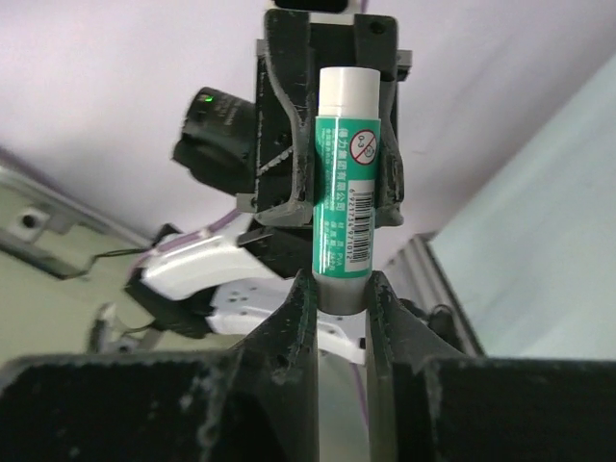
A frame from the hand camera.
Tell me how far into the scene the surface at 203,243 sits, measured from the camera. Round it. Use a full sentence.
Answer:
The image puts the surface at 203,243 at a depth of 41 cm.
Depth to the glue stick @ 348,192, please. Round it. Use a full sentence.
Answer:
The estimated depth of the glue stick @ 348,192 from the camera is 12 cm.
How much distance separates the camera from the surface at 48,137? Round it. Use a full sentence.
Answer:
Relative to the camera, the surface at 48,137 sits at a depth of 67 cm.
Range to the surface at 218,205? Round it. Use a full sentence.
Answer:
Along the camera's viewing axis, the surface at 218,205 is 74 cm out.
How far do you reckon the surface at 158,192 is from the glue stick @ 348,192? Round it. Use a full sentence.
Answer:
The straight-line distance between the surface at 158,192 and the glue stick @ 348,192 is 66 cm.
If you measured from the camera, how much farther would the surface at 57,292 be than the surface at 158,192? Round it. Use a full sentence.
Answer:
The range offset of the surface at 57,292 beyond the surface at 158,192 is 31 cm.
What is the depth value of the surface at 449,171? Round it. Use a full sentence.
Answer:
The surface at 449,171 has a depth from the camera of 73 cm.
